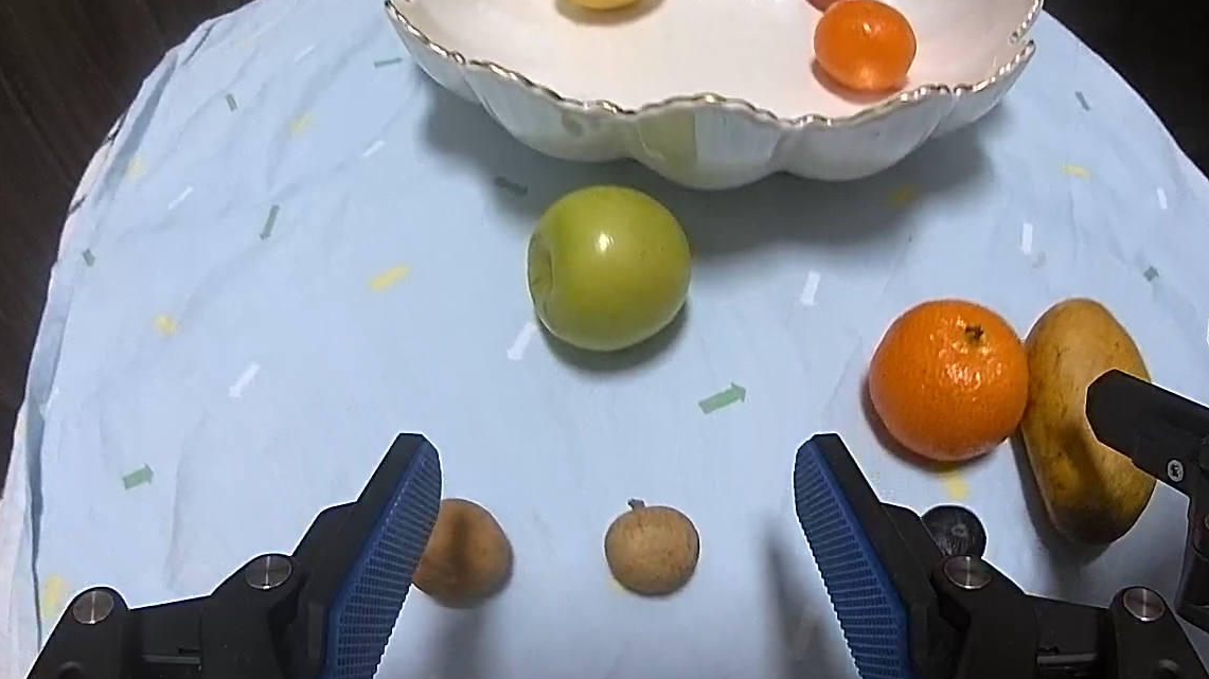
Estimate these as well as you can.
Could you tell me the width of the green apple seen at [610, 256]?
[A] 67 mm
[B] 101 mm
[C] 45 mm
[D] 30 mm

C

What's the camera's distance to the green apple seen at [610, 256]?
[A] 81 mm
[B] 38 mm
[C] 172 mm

C

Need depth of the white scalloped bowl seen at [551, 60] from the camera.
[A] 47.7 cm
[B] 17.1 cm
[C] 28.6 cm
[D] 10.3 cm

C

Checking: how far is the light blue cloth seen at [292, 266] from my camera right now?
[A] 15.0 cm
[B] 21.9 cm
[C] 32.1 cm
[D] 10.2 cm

B

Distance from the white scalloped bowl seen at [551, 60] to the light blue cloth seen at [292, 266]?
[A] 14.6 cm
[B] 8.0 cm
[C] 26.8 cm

A

